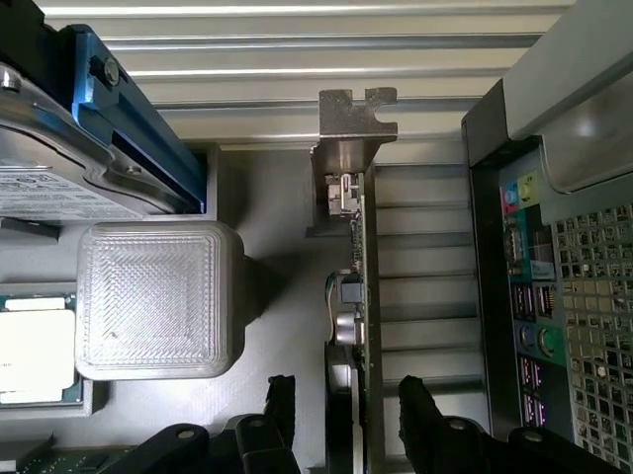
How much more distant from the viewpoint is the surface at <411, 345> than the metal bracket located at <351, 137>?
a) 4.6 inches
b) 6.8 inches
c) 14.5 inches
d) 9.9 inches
a

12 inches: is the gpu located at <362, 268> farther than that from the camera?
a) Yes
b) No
b

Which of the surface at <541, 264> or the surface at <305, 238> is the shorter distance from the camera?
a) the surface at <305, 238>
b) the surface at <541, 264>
b

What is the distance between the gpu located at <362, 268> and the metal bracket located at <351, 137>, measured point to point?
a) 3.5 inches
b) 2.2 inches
b

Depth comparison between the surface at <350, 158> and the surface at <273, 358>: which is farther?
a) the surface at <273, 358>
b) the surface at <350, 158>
a

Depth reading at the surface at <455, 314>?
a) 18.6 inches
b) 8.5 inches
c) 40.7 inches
b

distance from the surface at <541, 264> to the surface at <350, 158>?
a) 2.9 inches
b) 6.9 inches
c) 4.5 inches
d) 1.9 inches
c

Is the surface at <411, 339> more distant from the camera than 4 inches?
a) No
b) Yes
b

